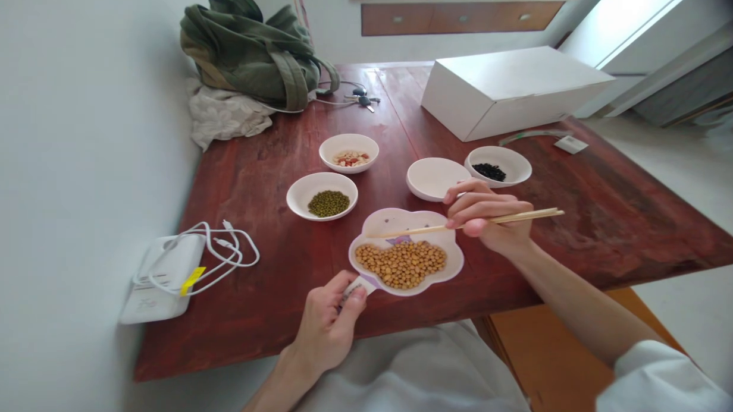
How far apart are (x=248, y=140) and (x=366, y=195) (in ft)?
1.119

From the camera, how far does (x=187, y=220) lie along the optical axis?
1.199 feet

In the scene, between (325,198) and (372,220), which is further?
(325,198)

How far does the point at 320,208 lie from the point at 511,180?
0.389 m

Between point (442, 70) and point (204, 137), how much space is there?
0.579 m

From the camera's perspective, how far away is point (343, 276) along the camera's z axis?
0.240 meters

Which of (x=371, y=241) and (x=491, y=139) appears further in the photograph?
(x=491, y=139)

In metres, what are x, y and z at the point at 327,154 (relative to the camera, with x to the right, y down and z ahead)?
(-0.081, -0.143, 0.389)

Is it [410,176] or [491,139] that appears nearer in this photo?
[410,176]

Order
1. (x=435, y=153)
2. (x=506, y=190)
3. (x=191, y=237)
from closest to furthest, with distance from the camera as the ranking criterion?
(x=191, y=237) → (x=506, y=190) → (x=435, y=153)

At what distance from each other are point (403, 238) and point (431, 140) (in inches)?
13.93

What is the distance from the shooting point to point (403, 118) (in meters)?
0.505

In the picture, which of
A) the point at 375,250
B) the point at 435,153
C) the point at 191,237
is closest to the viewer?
the point at 375,250

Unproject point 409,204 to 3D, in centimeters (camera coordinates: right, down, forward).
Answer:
(8.3, -0.4, 36.7)

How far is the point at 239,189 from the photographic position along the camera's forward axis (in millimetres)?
383

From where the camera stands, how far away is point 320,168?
1.378ft

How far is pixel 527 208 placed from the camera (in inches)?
7.63

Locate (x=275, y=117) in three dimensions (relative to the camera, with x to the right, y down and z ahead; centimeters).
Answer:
(-24.2, -31.5, 49.6)

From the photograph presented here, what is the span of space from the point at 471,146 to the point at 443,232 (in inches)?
13.75

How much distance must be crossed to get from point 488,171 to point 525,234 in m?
0.250

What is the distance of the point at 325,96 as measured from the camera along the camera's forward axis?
1.796ft

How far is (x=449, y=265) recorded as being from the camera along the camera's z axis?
25.8cm

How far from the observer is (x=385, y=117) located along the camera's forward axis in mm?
505
